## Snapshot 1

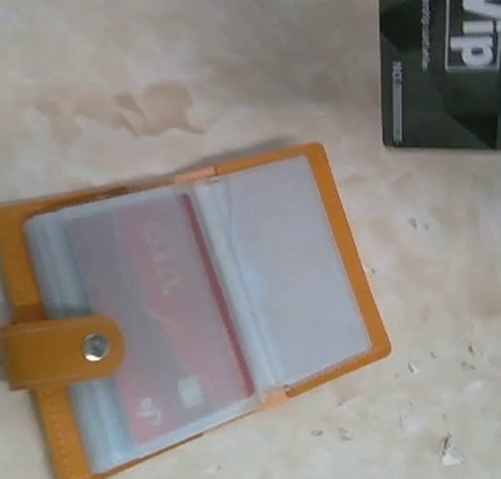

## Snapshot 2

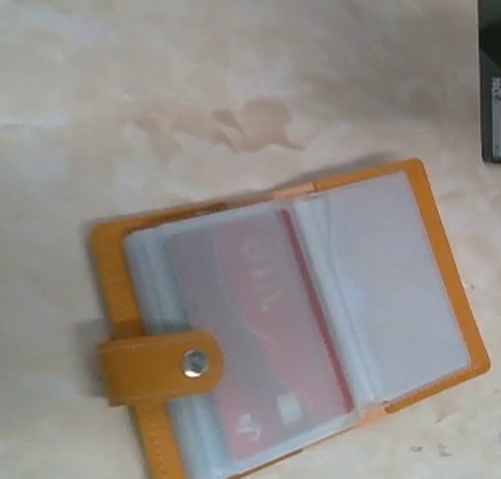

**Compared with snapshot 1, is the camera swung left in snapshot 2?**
yes

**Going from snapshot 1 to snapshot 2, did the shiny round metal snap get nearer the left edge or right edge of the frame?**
right edge

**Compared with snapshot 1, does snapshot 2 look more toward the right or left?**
left

